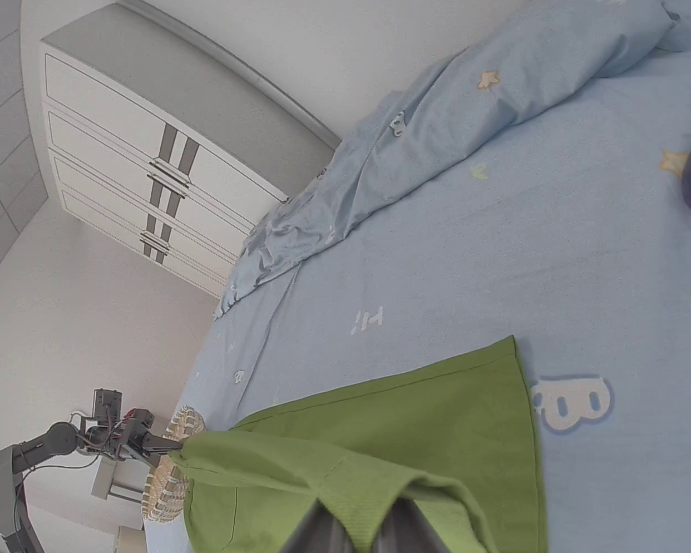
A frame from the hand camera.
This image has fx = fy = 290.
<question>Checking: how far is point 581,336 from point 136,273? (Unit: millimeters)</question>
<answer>They're about 2941 mm apart.</answer>
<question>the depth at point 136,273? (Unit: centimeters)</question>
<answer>About 228.3 cm from the camera.</answer>
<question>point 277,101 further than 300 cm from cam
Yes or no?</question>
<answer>No</answer>
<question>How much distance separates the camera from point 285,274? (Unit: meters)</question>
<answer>Close to 0.734 m.</answer>
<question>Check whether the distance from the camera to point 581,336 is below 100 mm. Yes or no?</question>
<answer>No</answer>
